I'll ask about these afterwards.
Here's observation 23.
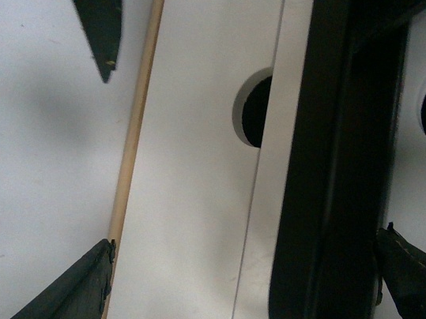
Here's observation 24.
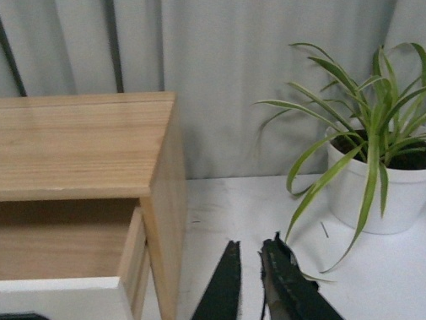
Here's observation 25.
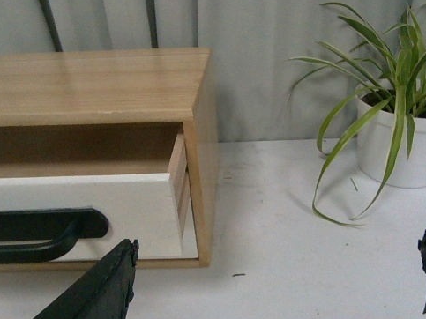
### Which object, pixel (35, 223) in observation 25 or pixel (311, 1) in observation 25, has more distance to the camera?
pixel (311, 1) in observation 25

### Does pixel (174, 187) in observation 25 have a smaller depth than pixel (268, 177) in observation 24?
yes

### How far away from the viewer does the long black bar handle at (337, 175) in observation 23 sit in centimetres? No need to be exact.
10 centimeters

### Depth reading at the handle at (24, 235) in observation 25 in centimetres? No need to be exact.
28 centimeters

